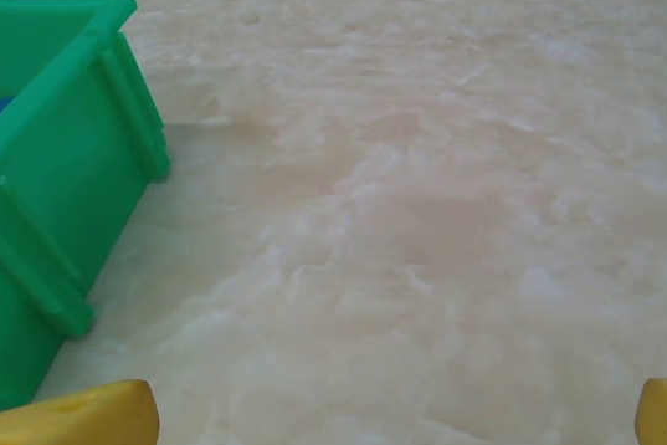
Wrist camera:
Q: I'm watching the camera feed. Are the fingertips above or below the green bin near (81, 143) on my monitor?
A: below
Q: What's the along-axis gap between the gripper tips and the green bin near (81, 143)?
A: 11.4 cm
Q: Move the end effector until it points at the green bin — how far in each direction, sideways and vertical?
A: left: 12.2 cm / up: 1.7 cm
